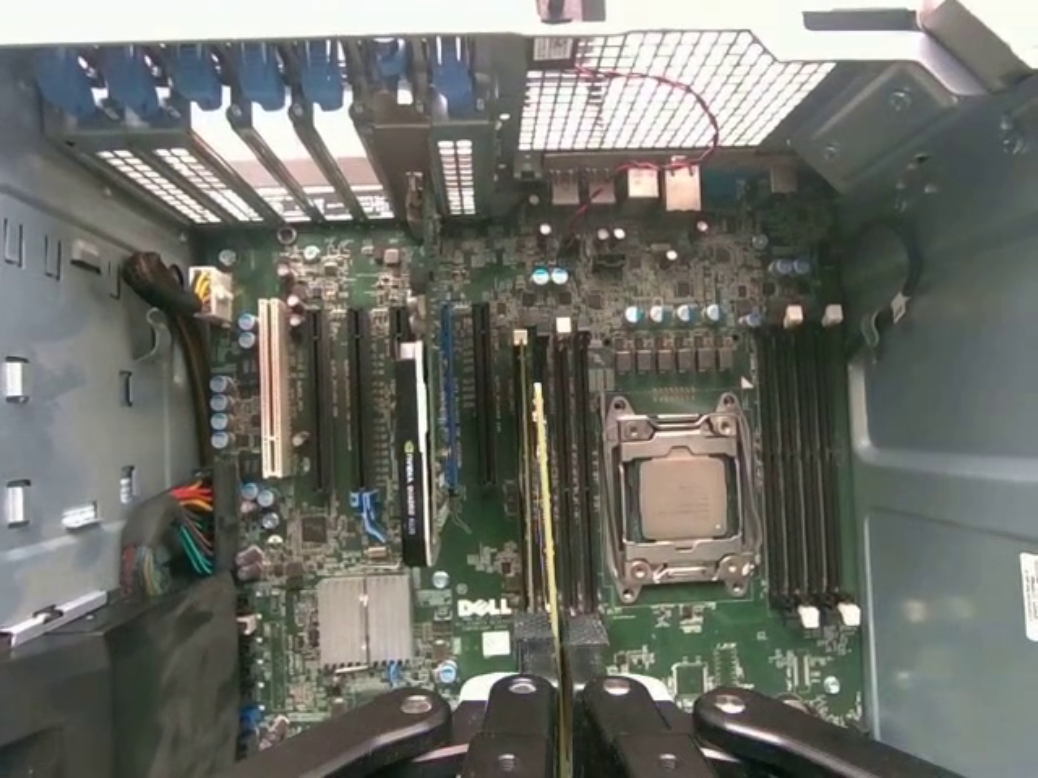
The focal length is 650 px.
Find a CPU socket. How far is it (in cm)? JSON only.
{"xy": [683, 519], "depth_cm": 31.7}
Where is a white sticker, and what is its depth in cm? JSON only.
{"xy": [1029, 559], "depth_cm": 22.4}
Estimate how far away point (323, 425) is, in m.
0.313
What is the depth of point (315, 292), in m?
0.321
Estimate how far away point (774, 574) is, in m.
0.323
